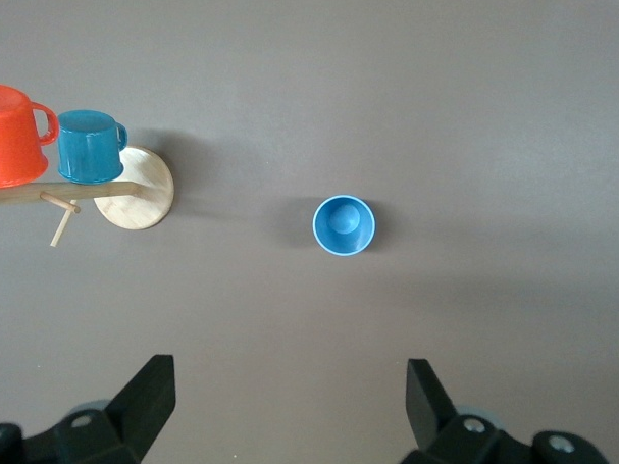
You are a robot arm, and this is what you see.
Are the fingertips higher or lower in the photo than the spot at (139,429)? The fingertips are higher in the photo.
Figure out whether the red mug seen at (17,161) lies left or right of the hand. Left, as far as I can tell.
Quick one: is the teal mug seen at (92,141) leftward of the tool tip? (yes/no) yes
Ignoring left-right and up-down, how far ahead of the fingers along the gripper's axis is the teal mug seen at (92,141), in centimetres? Around 31.7cm forward.
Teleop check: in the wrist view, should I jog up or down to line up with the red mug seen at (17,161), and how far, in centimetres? Roughly 10.9cm up.
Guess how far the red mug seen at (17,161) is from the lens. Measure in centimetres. Around 35.7cm.
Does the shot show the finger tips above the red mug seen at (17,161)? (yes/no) No.
